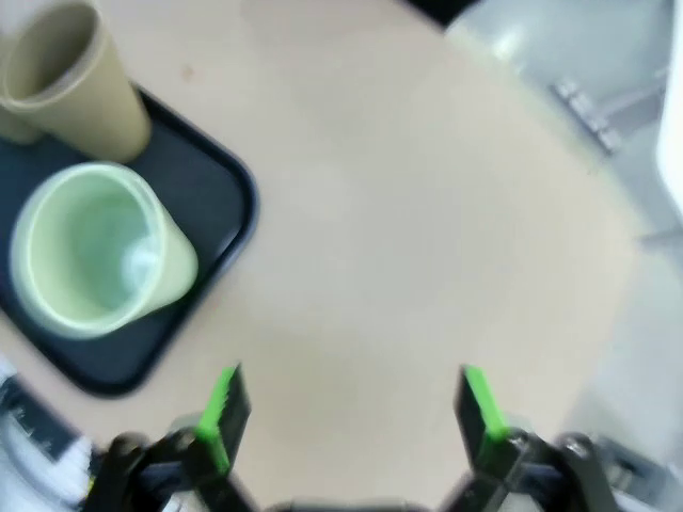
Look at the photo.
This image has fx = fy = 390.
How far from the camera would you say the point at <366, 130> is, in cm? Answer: 36.9
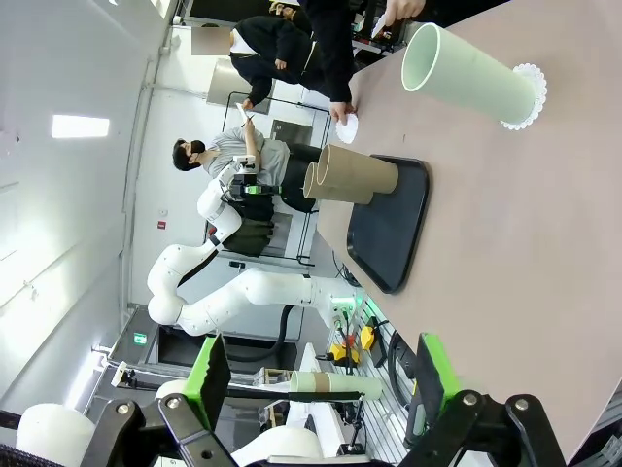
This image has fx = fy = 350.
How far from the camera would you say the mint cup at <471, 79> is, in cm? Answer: 32.8
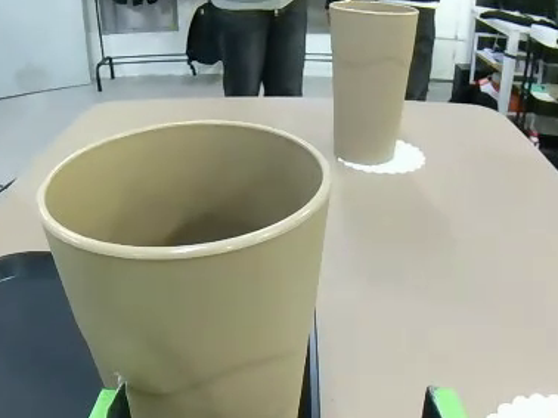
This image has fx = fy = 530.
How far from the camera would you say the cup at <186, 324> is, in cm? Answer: 12.9
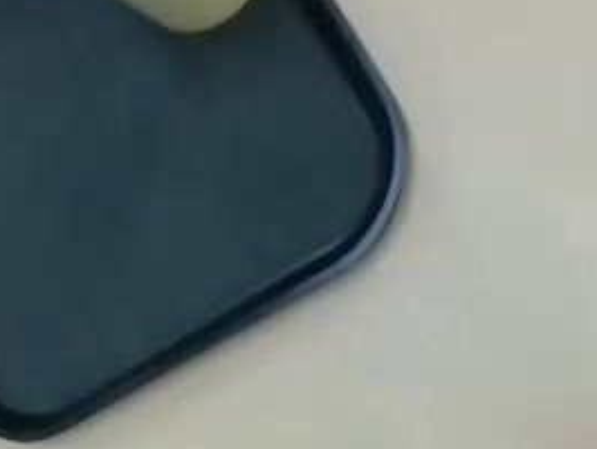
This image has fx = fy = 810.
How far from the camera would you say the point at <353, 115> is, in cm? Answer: 35.7
